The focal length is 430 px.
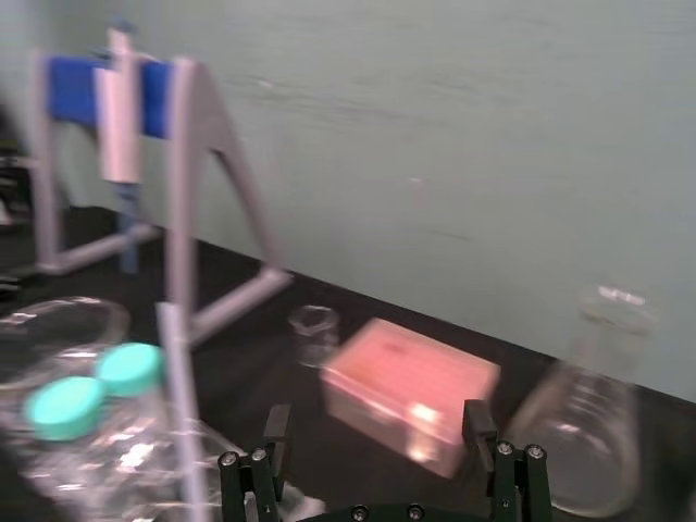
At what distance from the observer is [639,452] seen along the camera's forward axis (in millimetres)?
332

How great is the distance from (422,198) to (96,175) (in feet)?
3.811

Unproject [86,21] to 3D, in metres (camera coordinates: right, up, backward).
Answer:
(-0.642, 0.597, -1.025)

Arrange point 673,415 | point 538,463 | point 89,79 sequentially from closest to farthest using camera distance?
point 538,463, point 673,415, point 89,79

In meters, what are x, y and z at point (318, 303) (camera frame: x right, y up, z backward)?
(-0.042, -0.044, -0.521)

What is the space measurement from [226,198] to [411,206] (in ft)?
1.581

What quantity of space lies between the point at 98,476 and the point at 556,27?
0.639 metres

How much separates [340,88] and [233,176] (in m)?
0.355

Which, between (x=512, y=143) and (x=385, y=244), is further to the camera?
(x=385, y=244)

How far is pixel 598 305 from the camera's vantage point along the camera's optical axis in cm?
25.4

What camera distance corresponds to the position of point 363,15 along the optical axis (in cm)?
64.6

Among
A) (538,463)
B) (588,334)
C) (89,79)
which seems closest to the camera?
(538,463)

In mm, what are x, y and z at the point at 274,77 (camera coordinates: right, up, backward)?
(-144, 352, -787)

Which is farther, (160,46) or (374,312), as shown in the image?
(160,46)

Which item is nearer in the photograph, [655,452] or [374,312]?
[655,452]

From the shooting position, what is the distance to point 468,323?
31.28 inches

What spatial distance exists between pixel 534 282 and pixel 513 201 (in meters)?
0.137

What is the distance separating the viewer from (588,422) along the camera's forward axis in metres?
0.316

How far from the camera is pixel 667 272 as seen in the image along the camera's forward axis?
57.1cm

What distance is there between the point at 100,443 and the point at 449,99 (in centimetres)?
59.5

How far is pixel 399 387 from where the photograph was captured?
333 millimetres

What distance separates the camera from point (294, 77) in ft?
2.508

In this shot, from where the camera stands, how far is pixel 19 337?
0.309m
